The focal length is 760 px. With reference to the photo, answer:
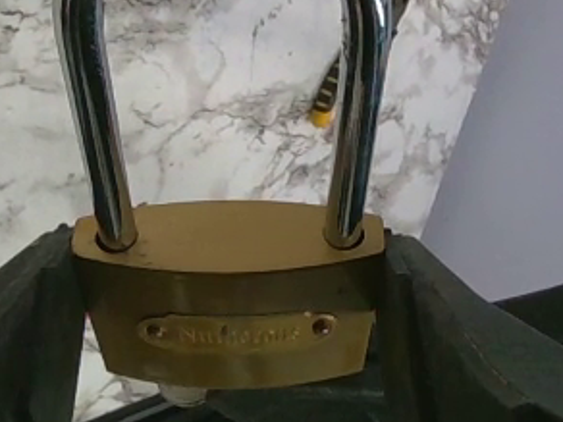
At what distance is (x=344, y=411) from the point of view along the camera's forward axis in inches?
7.05

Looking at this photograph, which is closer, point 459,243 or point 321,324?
point 321,324

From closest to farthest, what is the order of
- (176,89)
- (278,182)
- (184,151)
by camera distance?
(176,89) < (184,151) < (278,182)

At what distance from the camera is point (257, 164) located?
1.630ft

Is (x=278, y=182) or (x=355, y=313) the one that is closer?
(x=355, y=313)

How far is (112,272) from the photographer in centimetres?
12.9

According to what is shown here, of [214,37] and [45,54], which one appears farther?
[214,37]

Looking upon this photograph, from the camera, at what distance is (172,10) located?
37.5 centimetres

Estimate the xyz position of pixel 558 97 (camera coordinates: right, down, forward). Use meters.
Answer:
(0.277, -0.114, 0.754)

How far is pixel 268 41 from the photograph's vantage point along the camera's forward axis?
0.450m

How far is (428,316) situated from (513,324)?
11 mm

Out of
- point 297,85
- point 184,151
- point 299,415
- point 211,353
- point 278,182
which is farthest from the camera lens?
point 278,182

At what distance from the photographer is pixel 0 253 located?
0.351m

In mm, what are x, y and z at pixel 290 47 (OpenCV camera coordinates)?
(5, -104, 472)

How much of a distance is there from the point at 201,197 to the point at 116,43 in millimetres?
134

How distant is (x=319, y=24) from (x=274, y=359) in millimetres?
383

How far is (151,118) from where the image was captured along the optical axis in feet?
1.297

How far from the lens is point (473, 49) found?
0.724m

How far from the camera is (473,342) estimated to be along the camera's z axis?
90 mm

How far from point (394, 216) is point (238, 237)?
60.8 centimetres

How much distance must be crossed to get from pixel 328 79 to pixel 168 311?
0.407m

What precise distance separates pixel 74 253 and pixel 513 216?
0.713 meters

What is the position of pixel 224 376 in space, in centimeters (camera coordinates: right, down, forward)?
(-1.0, 2.9, 13.7)
